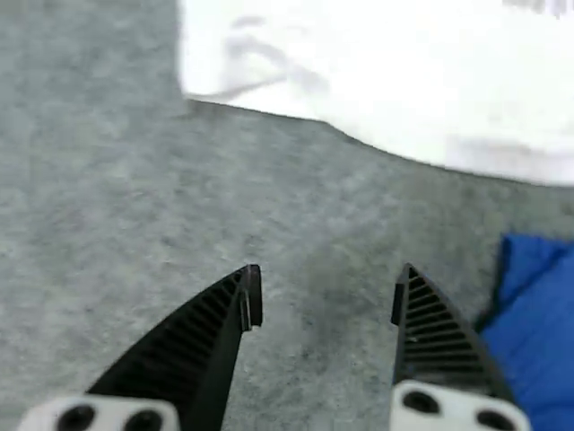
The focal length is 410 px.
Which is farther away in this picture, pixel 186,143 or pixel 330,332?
Pixel 330,332.
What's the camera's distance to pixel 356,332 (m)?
0.179 metres.
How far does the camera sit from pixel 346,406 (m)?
0.190 metres.
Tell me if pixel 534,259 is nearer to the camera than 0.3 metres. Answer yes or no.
Yes.
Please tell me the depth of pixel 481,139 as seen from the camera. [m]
0.159 metres.
